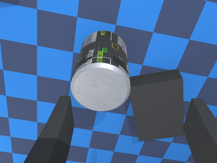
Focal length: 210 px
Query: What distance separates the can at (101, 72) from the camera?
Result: Approximately 23.9 cm
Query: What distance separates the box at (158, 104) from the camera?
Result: Approximately 36.5 cm
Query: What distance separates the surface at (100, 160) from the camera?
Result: Approximately 51.2 cm
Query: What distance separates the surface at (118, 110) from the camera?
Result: Approximately 41.8 cm
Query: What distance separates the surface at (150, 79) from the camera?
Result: Approximately 35.0 cm
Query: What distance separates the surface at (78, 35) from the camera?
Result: Approximately 33.1 cm
